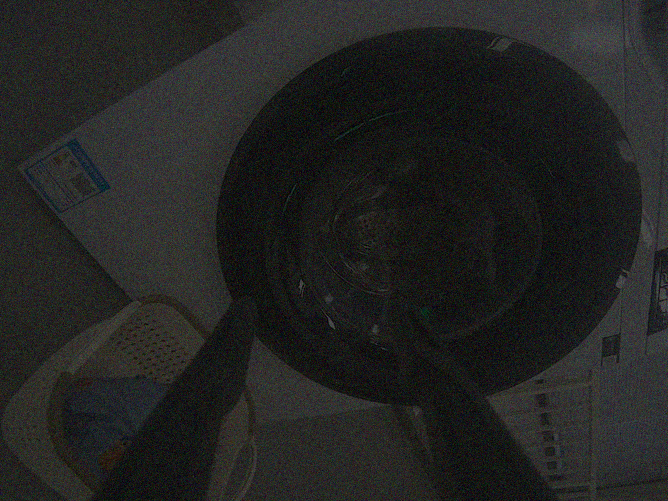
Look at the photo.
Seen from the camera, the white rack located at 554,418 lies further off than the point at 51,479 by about 146.0 cm.
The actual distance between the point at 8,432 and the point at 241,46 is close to 44.0 cm.
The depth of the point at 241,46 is 31.2 cm.
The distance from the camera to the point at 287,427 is 82.8 cm.
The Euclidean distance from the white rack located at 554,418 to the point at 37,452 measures 216.6 cm.
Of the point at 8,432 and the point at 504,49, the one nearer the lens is the point at 504,49.
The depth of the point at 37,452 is 29.5 cm.
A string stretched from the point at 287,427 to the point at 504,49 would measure 85.3 cm.
